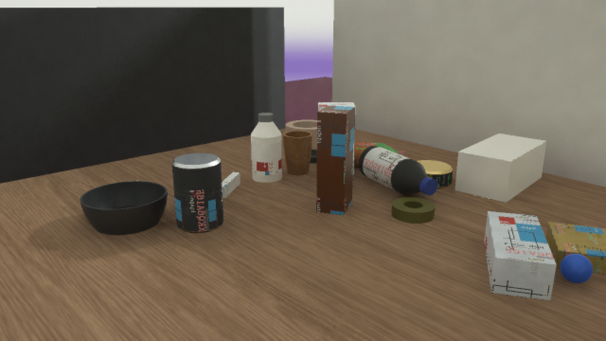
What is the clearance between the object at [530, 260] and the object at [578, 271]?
0.7in
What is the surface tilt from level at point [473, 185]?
90°
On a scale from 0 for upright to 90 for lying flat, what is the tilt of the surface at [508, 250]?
90°
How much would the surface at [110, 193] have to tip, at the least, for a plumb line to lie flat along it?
12°
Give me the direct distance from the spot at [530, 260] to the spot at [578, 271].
3.1in
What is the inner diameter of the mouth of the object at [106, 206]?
4.9in
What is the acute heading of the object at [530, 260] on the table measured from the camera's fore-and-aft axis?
15°
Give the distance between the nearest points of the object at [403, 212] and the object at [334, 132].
2.9in
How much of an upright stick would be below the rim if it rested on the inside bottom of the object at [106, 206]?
1.5in
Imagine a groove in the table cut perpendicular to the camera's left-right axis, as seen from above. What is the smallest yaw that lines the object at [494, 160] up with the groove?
41°
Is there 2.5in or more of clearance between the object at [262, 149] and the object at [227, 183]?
No
